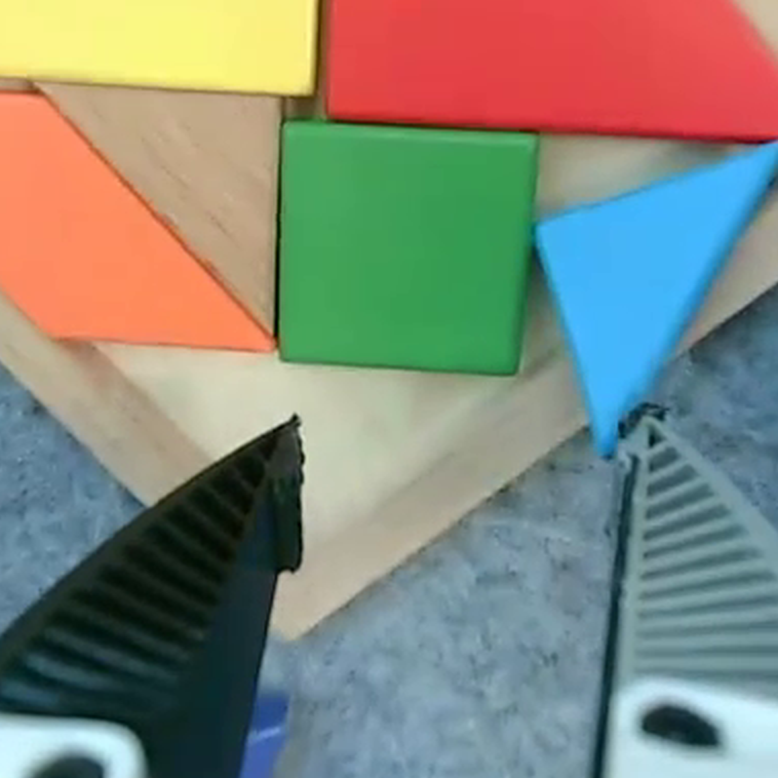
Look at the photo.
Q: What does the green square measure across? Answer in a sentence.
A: From the image, the width of the green square is estimated at 3.6 cm.
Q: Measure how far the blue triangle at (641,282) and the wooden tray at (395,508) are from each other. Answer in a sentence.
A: The distance from the blue triangle to the wooden tray is 5.1 cm.
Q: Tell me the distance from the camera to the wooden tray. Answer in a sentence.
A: The depth of the wooden tray is 14.5 cm.
